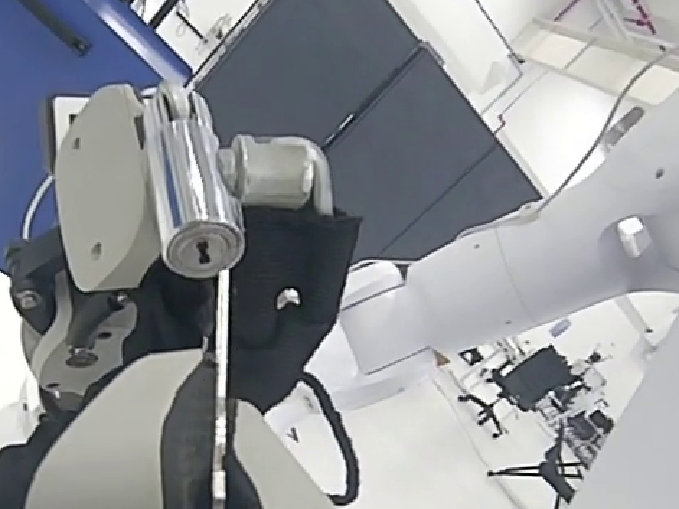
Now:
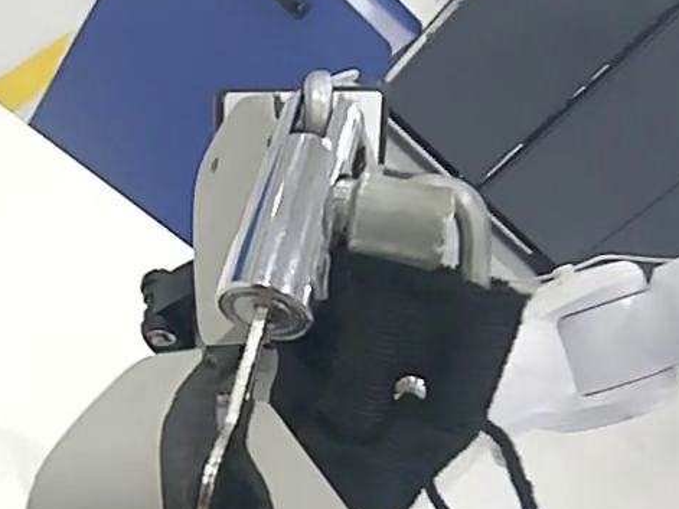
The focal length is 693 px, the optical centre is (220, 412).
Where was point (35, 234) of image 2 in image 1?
out of view
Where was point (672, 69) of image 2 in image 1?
[405, 119]
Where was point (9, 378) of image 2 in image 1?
out of view
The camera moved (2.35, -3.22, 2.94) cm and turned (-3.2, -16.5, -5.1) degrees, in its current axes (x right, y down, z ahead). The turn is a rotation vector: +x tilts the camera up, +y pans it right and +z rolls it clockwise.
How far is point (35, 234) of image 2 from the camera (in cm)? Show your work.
Same point in image 1: out of view, so can't triangulate
Depth ~ 57.9 cm
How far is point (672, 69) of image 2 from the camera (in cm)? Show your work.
Same point in image 1: (405, 119)
Lens distortion: too large to triangulate
Depth ~ 343.7 cm
